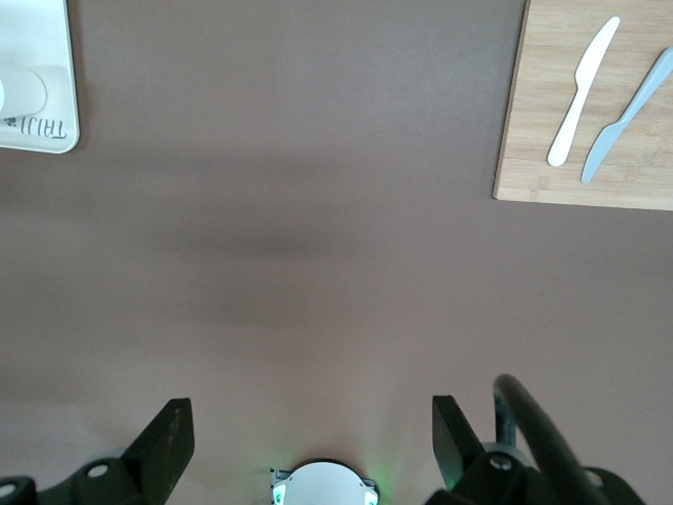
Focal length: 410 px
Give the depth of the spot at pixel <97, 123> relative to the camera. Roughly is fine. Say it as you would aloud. Twenty-one inches
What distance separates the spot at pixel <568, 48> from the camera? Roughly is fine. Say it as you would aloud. Nineteen inches
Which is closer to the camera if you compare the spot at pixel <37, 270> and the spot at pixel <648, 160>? The spot at pixel <648, 160>
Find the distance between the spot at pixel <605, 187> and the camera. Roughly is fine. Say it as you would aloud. Twenty-one inches
